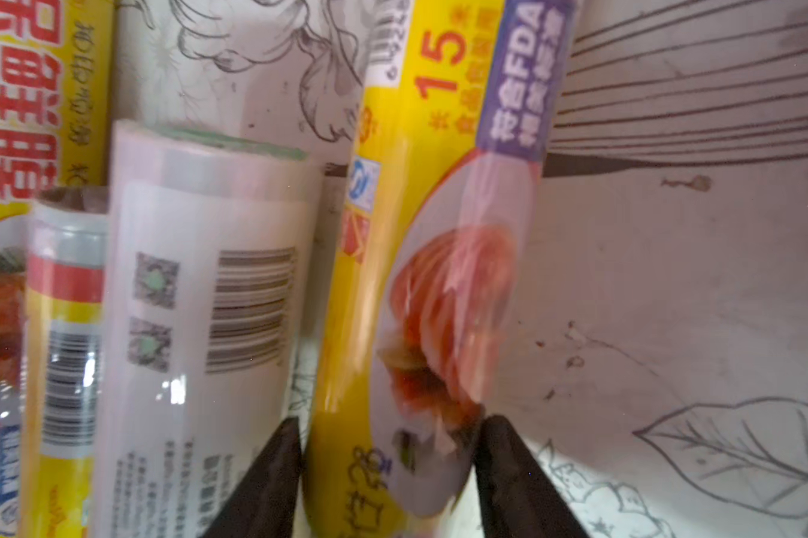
Which way should the camera pan to push the outermost silvery roll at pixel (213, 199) further from the centre of the view, right or left?
Options: right | left
right
To move the outermost silvery roll toward the middle of the image, do I slide it left or right?
Options: left | right
right
